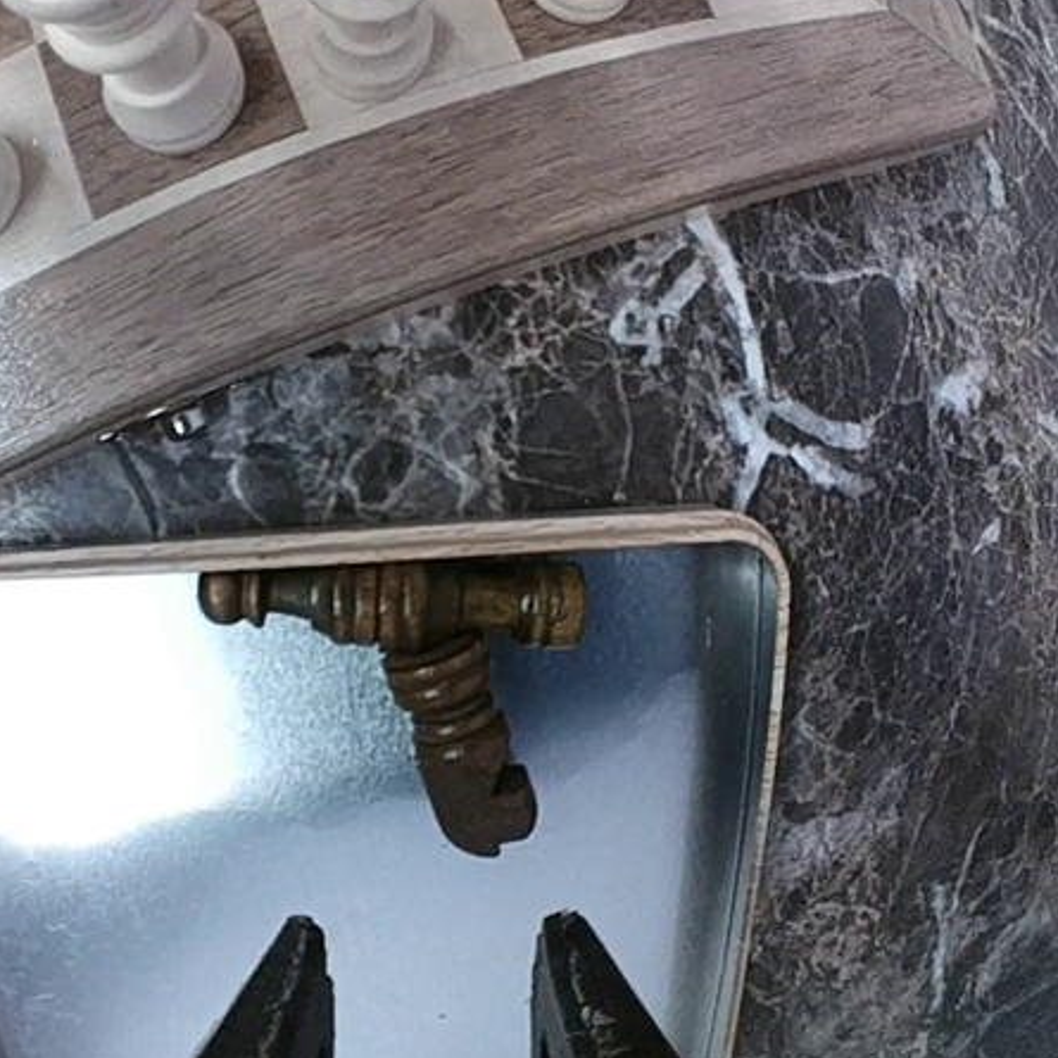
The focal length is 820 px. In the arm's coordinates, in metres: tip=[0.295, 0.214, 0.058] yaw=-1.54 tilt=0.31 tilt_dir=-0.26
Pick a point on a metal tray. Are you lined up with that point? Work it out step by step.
Metal tray: at (101, 785)
Going straight down, the gripper lands at: (410, 796)
Gap right in the image ≈ -0.056 m
Gap up in the image ≈ 0.002 m
Image right, in the arm's axes = (cos(yaw), sin(yaw)) = (cos(-1.54), sin(-1.54)) = (0.031, -1.000)
Image up, in the arm's axes = (-sin(yaw), cos(yaw)) = (1.000, 0.031)
Move = gap right · image right + gap up · image up = -0.056 · (0.031, -1.000) + 0.002 · (1.000, 0.031) = (0.000, 0.056) m
New position = tip + move = (0.295, 0.214) + (0.000, 0.056) = (0.295, 0.270) m
Length of the move = √(0.000² + 0.056²) = 0.056 m
Lined up (within 0.02 m)? 0.056 ≥ 0.02, so no
